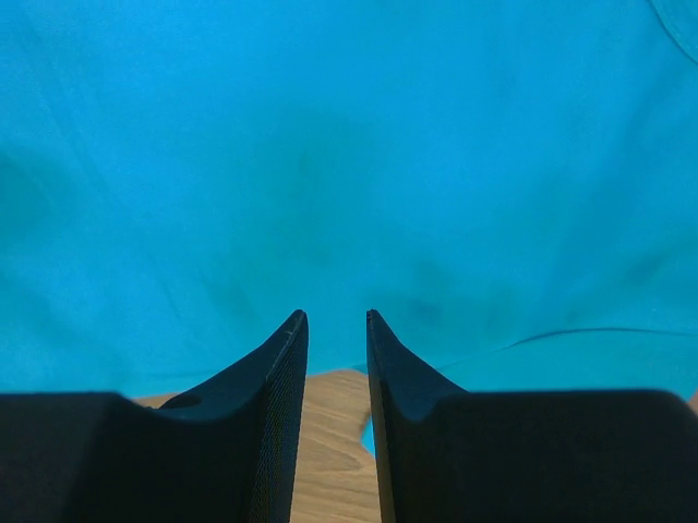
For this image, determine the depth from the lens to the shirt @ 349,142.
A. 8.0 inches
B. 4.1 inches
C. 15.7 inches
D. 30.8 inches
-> A.
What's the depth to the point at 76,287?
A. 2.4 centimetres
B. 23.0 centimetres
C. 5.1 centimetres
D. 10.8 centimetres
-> B.
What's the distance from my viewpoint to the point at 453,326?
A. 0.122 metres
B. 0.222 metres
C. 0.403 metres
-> B.
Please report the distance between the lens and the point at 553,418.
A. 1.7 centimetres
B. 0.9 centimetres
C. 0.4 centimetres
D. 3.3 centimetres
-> D.
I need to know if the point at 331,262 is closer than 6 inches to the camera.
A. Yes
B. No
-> B.
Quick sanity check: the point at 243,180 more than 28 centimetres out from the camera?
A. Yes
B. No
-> B.
